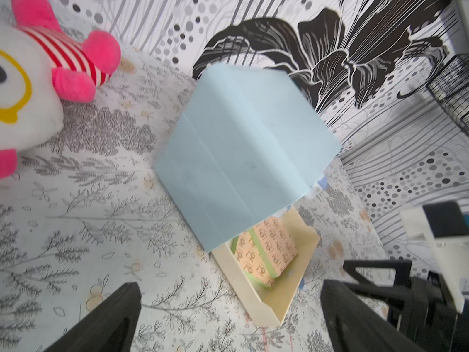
The left-right offset of the pink plush toy at <10, 70> with respect to the end effector is 17.7 centimeters left.
The forward offset of the pink plush toy at <10, 70> from the gripper's fingertips along the gripper's axis is 11.8 centimeters.
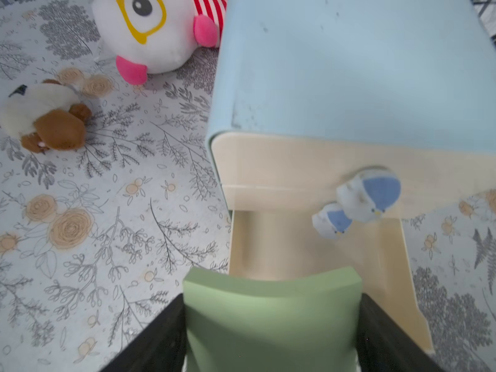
The left-right offset of the small brown-and-white plush at <42, 115> with respect to the end effector is 25.1 centimeters left.
The forward offset of the small brown-and-white plush at <42, 115> from the gripper's fingertips along the gripper's axis is 16.9 centimeters.
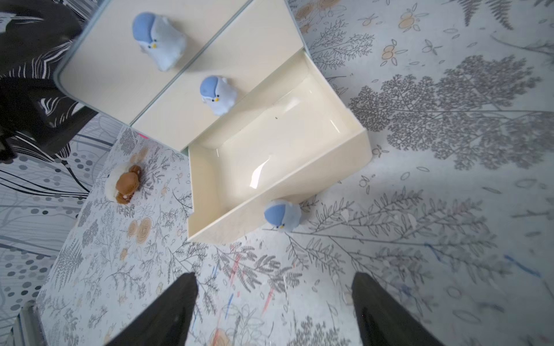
The left-right offset of the small toy at <162, 41> with respect to the end effector is 7.4 centimeters left.
The forward offset of the small toy at <162, 41> from the gripper's fingertips along the gripper's axis is 8.6 centimeters.
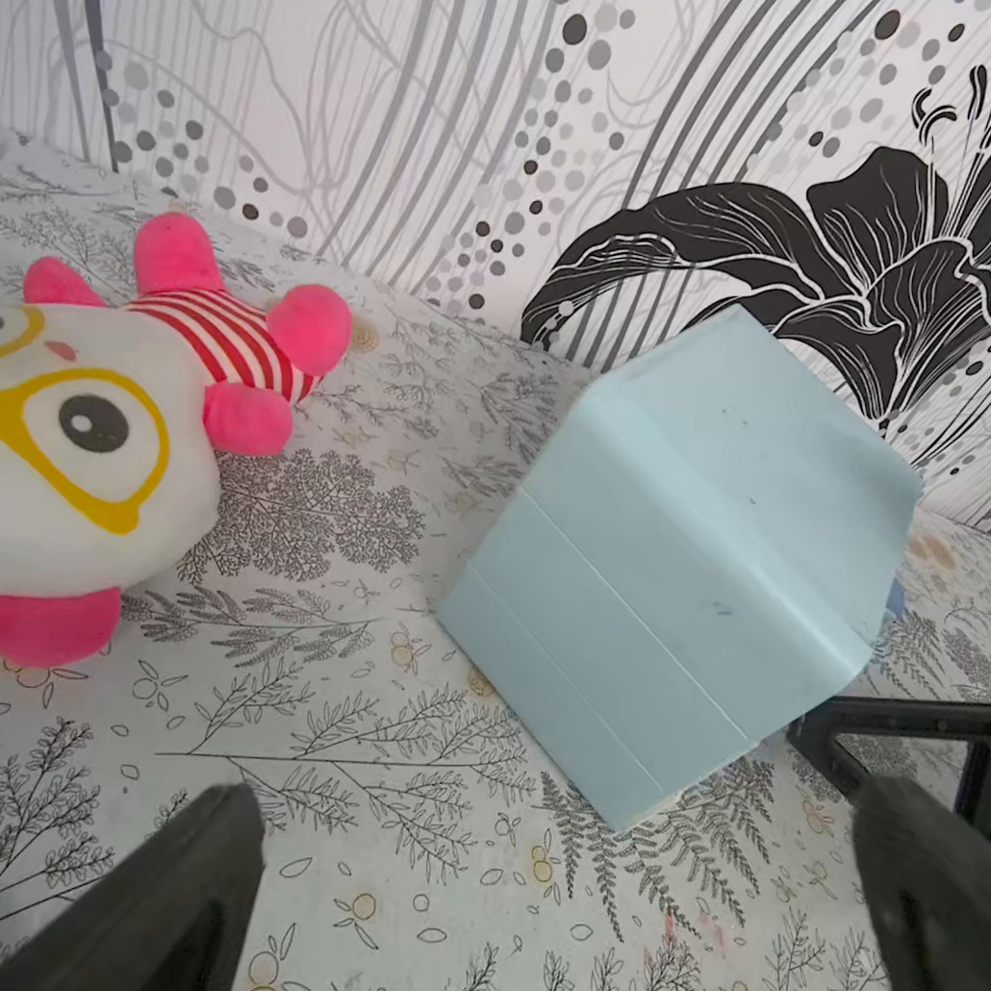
The left-right offset of the plush toy at <8, 445> with respect to the end effector is 17.8 centimeters left.
The forward offset of the plush toy at <8, 445> from the gripper's fingertips along the gripper's axis is 12.8 centimeters.
